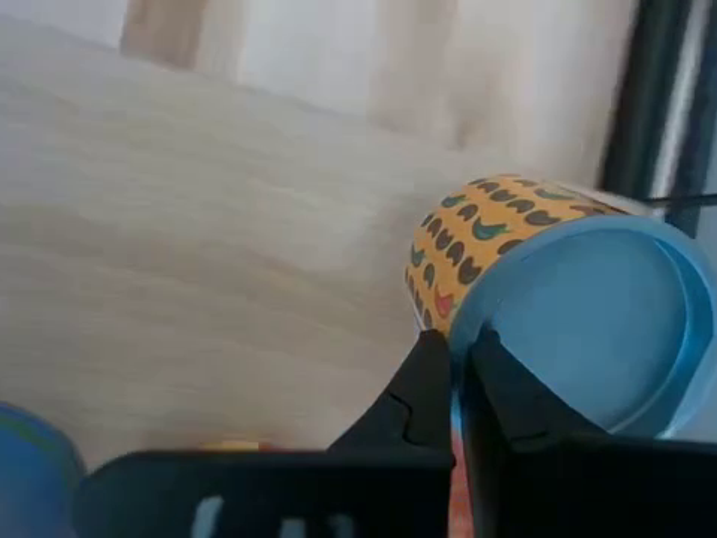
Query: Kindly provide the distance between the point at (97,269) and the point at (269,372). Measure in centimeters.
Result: ~6.5 centimeters
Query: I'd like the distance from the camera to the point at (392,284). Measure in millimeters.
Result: ~181 millimeters
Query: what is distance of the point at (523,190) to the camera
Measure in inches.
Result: ~4.9 inches
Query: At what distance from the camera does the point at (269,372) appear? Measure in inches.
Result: ~6.9 inches
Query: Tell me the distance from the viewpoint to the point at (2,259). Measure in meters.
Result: ~0.155 meters
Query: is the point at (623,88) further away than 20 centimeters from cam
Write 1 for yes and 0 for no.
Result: 1
